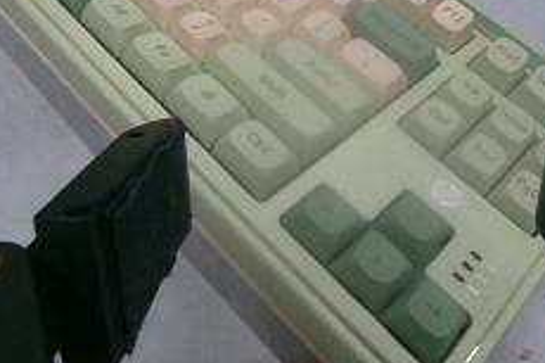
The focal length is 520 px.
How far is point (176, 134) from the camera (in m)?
0.094
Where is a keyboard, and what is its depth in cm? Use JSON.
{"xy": [214, 10], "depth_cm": 19.0}
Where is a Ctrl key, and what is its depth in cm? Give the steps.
Position in the image: (252, 153)
Edges: (232, 131), (281, 183)
Size in pixels = sqrt((281 - 232)**2 + (183 - 131)**2) = 71 px
Real size ~ 2.1 cm
Distance from the camera = focal length * real size / size in pixels = 520 * 2.1 / 71 = 15.4 cm
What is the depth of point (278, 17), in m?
0.196
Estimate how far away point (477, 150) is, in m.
0.173
